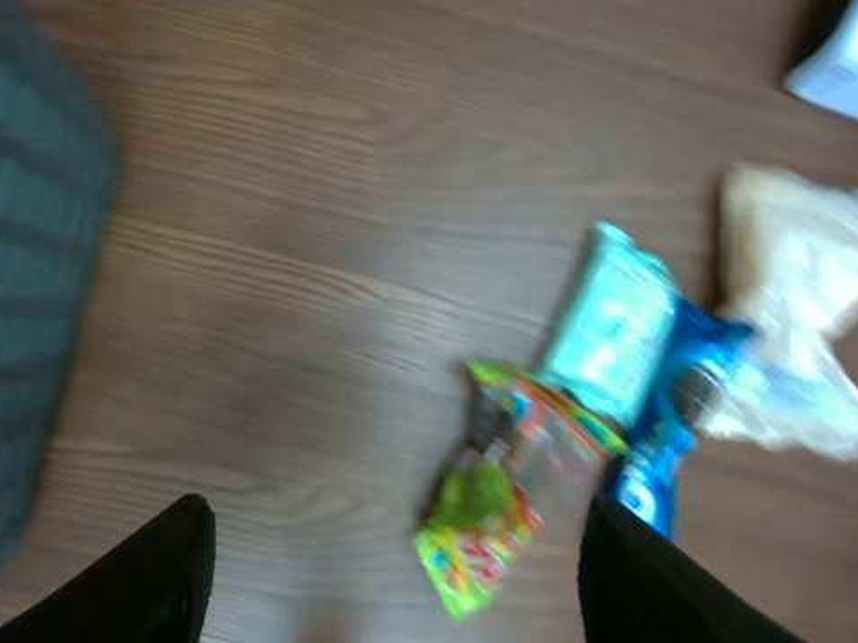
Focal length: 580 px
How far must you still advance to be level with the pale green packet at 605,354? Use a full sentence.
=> The remaining forward travel before the fingers are even with the pale green packet at 605,354 is 28.8 cm.
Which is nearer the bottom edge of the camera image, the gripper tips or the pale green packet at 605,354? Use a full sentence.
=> The gripper tips are nearer the bottom of the camera image than the pale green packet at 605,354.
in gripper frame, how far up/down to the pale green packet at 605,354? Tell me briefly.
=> Move 12.8 cm down.
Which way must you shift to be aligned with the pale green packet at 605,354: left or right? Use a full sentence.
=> From the hand's current position, the pale green packet at 605,354 is to the right.
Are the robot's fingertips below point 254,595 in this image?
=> No.
